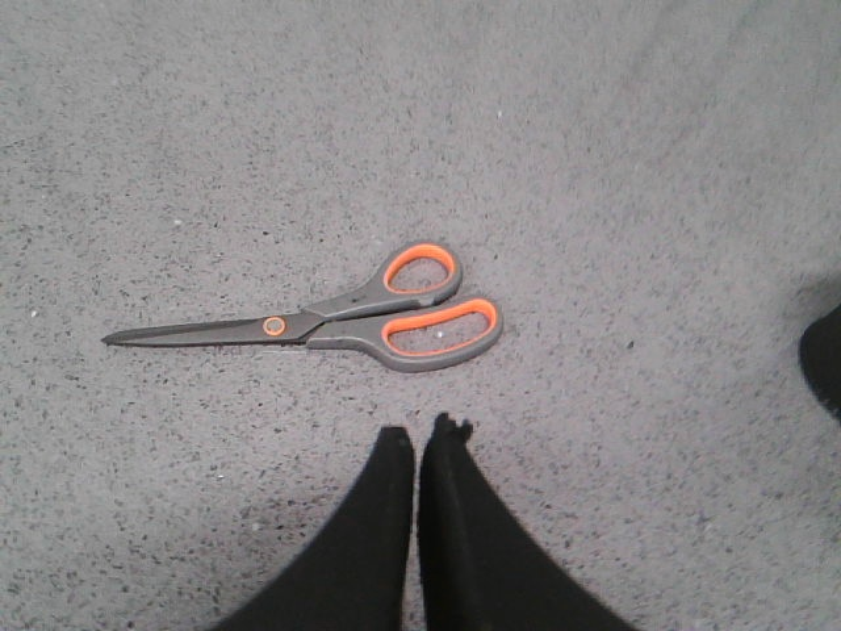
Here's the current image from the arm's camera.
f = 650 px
(1) How much more must the gripper move forward for its fingers to be level with the whole scissors? Answer in a sentence.
Solution: That'd be 21 cm.
(2) State whether the whole scissors appears left or right of the gripper. Tell me briefly.
Solution: Left, I think.
